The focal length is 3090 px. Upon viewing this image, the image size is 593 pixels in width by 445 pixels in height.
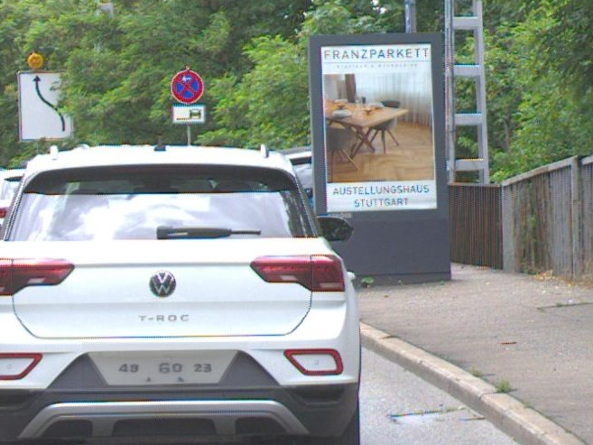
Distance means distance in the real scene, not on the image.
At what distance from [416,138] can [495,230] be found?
4.16m

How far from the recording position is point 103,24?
210ft

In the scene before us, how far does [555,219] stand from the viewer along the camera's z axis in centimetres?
3289

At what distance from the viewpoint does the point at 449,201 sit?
105ft

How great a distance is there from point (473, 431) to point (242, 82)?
137ft

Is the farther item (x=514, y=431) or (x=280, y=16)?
(x=280, y=16)

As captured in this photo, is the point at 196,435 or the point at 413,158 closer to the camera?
the point at 196,435

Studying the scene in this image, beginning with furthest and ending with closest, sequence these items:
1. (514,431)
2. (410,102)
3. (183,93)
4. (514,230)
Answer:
(183,93), (514,230), (410,102), (514,431)

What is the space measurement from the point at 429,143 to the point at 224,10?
30948 mm

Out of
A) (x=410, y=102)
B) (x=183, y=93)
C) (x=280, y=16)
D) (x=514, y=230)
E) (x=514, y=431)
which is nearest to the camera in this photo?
(x=514, y=431)

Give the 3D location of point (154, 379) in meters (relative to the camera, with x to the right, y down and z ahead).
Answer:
(-0.58, 0.64, 12.77)

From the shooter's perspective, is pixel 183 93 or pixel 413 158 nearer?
pixel 413 158

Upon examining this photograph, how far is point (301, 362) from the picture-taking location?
41.7 feet

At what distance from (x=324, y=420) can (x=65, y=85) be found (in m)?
59.2

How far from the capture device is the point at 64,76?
7159 centimetres

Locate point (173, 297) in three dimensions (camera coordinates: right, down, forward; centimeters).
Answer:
(-51, 31, 1288)

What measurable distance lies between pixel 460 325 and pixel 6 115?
176 feet

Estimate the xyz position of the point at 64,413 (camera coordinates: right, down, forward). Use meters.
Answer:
(-0.96, 0.78, 12.79)

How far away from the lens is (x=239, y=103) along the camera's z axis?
206 ft

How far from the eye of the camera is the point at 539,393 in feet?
59.1

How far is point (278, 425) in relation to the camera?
12.9 metres

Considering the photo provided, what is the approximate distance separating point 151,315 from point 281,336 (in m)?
0.55

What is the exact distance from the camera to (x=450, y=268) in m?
32.1
